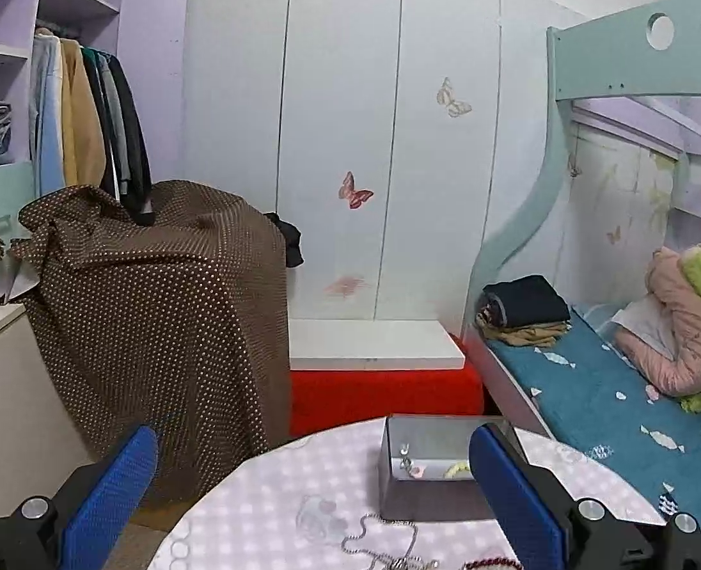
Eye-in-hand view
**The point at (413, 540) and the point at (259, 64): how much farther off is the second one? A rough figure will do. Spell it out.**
thirty-five inches

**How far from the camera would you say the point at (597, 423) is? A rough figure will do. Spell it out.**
thirty-five inches

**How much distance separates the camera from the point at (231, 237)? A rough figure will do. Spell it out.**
thirty inches

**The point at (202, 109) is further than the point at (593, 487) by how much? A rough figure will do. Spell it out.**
thirty-four inches

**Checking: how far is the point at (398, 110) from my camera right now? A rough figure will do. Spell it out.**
fifty-one inches

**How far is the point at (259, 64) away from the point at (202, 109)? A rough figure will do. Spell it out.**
ten inches

